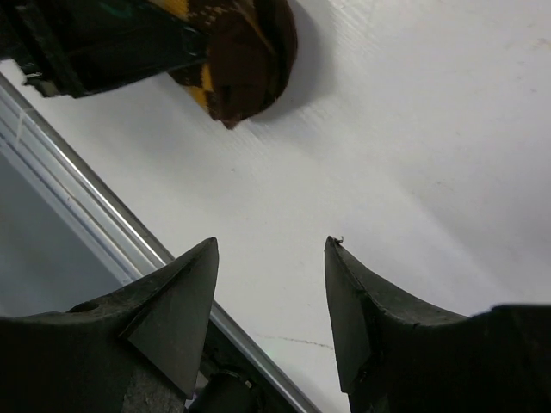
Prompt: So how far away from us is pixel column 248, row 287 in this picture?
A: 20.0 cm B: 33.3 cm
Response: B: 33.3 cm

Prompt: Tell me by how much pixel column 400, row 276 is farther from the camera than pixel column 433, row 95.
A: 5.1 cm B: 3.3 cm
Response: A: 5.1 cm

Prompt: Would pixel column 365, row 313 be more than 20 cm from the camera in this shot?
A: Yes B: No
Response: B: No

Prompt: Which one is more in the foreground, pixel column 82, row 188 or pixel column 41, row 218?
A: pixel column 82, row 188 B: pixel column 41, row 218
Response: A: pixel column 82, row 188

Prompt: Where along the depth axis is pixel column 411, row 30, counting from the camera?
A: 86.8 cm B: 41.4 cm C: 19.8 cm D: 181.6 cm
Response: C: 19.8 cm

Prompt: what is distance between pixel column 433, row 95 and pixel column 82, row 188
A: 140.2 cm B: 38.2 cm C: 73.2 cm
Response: B: 38.2 cm

